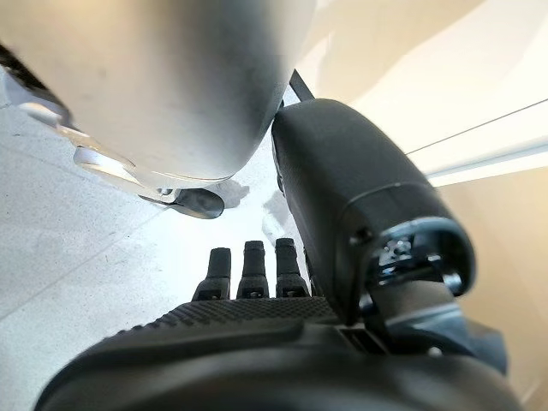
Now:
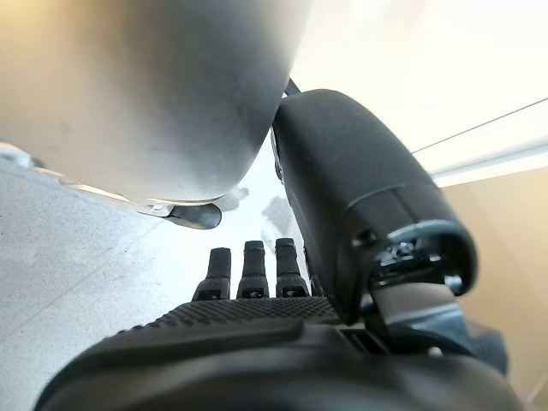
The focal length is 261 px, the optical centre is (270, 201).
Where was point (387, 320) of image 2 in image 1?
on the gripper
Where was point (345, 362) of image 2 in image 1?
on the gripper
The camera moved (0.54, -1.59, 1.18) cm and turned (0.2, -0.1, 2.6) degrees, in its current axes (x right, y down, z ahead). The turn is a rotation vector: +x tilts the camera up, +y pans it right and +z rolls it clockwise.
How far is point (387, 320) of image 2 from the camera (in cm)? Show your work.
Match in image 1: it moves with the camera, so can't triangulate
Estimated depth ≈ 4.9 cm
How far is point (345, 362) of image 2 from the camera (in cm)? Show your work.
Match in image 1: it moves with the camera, so can't triangulate
Estimated depth ≈ 4.6 cm
